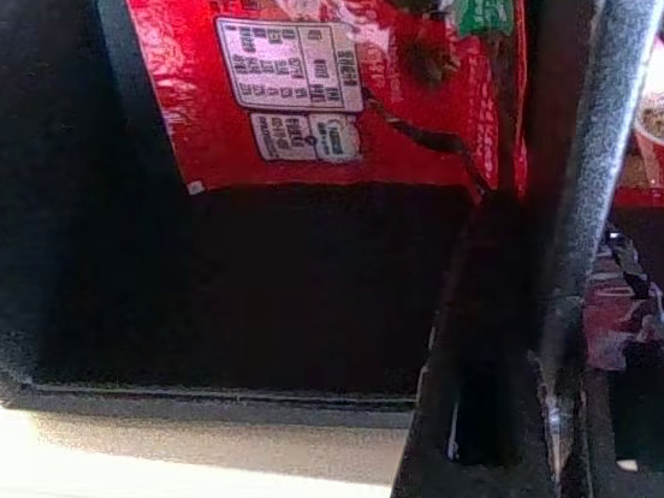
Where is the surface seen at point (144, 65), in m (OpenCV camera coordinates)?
(-0.047, -0.048, 0.213)

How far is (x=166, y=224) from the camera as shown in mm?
225

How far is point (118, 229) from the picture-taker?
0.743 ft

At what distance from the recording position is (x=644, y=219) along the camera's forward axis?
0.208 meters

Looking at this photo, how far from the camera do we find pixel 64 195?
20.7cm

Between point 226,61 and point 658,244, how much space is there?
0.124 m

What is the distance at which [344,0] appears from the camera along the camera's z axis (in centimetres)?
18.4

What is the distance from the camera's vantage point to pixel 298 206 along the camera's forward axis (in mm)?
222

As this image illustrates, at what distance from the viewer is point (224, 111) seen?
0.711 ft

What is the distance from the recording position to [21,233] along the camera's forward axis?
19.0cm

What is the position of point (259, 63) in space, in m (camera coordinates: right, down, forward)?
(-0.017, -0.047, 0.202)

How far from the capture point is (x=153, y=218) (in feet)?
0.748

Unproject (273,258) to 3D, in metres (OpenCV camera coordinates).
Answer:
(-0.014, 0.002, 0.209)
